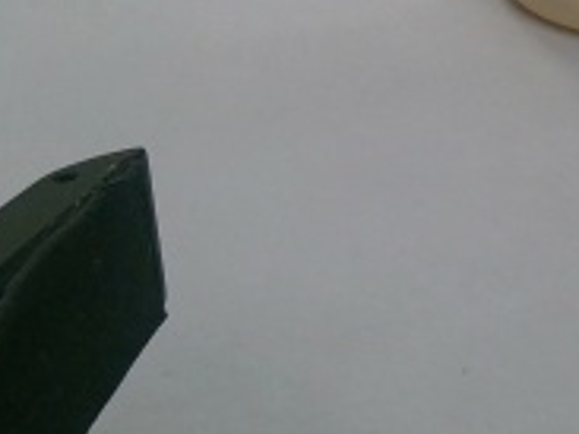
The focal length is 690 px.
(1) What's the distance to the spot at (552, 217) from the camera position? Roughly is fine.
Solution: 22 cm
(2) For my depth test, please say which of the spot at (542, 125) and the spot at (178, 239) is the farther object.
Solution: the spot at (542, 125)
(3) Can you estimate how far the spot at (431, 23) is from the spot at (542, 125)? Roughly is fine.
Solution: 9 cm
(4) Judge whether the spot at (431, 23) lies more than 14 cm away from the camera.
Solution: yes
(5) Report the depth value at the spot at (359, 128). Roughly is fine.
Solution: 26 cm
